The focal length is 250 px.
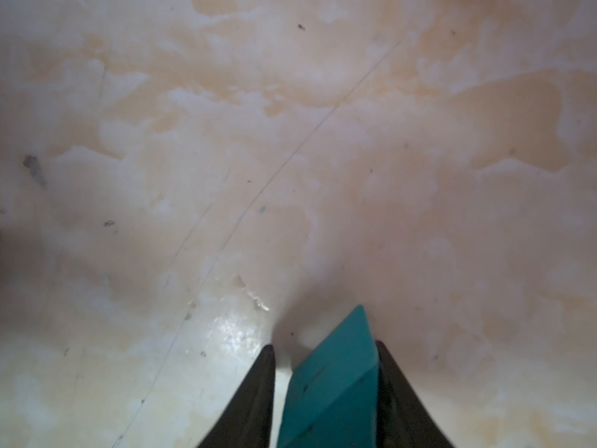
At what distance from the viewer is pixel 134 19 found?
85 millimetres

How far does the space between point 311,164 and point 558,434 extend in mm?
139

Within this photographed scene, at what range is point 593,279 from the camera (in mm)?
83

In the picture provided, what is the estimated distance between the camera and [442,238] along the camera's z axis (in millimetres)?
86

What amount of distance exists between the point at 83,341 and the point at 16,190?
0.192 feet

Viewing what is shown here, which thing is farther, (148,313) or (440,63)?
(148,313)

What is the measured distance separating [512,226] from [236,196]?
9.8cm

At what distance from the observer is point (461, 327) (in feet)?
0.298

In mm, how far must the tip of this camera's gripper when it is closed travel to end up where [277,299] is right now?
27

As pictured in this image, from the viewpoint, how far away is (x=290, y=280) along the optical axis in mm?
95

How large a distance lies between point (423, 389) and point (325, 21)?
0.129 m

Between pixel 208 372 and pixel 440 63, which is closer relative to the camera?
pixel 440 63

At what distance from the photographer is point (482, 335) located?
91 mm

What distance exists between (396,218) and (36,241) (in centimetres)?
13.5

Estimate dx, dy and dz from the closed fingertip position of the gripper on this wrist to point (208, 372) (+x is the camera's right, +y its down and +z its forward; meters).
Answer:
(-0.043, 0.006, 0.009)

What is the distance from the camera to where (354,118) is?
0.083m

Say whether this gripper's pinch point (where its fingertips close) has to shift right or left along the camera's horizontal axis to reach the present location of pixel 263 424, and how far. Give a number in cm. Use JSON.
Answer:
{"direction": "left", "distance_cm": 1.8}

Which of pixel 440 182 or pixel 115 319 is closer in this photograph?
pixel 440 182

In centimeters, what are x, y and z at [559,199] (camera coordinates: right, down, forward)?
(9.0, -0.8, 8.0)

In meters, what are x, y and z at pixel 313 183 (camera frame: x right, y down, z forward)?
(0.006, -0.013, 0.088)

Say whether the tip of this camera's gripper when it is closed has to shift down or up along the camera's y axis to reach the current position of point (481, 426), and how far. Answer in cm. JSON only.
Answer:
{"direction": "down", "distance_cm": 2.6}

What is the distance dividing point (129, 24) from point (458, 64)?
108mm

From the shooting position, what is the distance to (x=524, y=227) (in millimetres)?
83

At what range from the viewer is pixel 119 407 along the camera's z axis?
111 mm

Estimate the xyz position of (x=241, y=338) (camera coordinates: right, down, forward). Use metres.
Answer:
(-0.022, 0.042, 0.100)
